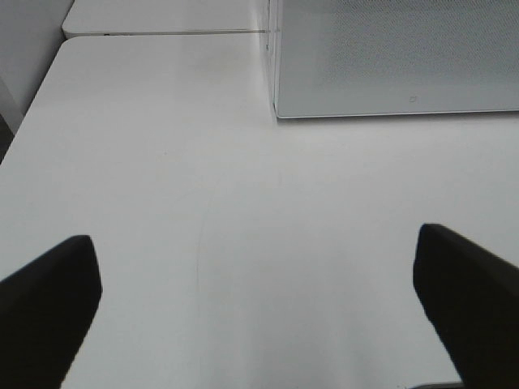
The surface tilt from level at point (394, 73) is 89 deg.
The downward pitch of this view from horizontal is 51 deg.
